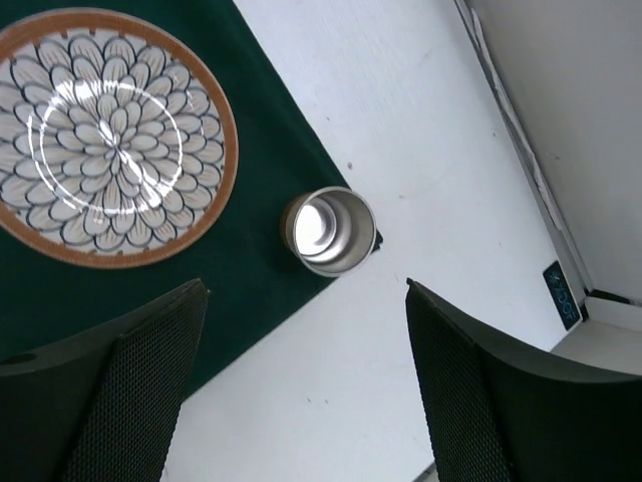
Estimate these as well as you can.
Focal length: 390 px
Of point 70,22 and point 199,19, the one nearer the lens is point 70,22.
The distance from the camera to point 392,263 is eighteen inches.
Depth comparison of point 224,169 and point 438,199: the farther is point 438,199.
